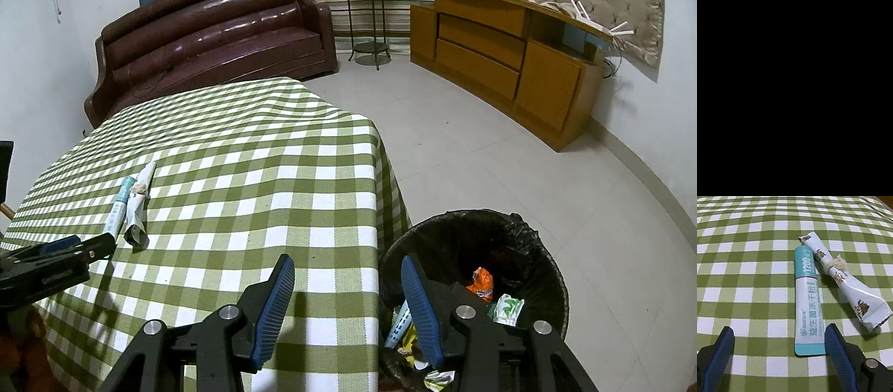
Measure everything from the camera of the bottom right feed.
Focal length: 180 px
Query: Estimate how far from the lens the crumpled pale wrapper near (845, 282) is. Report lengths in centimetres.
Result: 13.6
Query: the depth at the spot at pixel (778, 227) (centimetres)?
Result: 18.1
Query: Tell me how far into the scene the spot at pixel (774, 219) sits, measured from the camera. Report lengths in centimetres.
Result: 18.8
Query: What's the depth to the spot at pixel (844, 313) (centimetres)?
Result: 13.4
